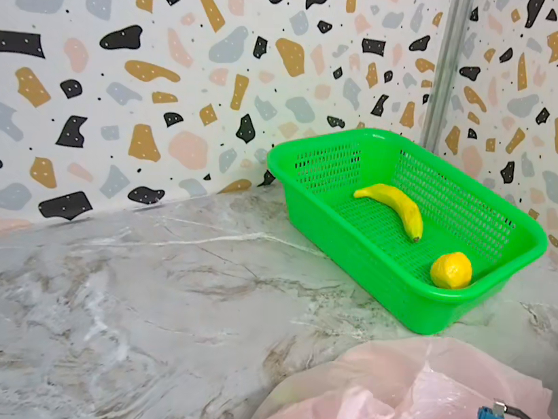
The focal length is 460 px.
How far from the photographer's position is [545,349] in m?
0.518

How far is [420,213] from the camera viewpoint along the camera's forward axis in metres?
0.706

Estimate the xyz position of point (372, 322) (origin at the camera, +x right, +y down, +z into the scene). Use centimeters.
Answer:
(11.6, 13.3, 55.6)

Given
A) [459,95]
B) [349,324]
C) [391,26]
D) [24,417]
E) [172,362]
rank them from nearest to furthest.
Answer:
[24,417]
[172,362]
[349,324]
[391,26]
[459,95]

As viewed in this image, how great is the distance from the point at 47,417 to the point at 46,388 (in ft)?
0.108

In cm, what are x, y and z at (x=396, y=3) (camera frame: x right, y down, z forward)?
(20.6, -32.3, 81.0)

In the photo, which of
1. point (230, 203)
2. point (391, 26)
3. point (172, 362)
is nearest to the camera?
point (172, 362)

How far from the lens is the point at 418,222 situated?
0.691 m

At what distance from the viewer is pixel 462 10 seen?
850mm

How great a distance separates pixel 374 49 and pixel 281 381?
0.577m

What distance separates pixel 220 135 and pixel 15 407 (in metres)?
0.440

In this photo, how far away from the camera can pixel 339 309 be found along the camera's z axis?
0.577 m

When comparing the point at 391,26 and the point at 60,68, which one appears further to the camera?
the point at 391,26

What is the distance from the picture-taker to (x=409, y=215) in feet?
2.311

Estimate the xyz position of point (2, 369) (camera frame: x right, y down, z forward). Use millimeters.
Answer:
(-252, 147, 504)

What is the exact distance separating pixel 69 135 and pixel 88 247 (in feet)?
0.447

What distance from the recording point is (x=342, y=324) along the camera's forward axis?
21.88 inches

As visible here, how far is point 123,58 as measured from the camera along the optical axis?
0.680 meters

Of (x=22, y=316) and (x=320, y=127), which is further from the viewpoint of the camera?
(x=320, y=127)

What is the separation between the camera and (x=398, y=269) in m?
0.493

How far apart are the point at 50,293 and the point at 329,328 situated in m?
0.309

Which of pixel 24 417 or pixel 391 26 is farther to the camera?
pixel 391 26

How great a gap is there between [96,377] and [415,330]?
0.341 meters
